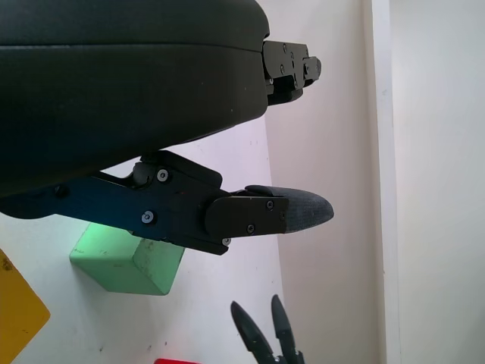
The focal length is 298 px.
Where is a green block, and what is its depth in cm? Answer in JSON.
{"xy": [129, 261], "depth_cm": 15.1}
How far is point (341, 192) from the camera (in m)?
0.569
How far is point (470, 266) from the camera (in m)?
0.587
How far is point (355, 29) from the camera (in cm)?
50.6
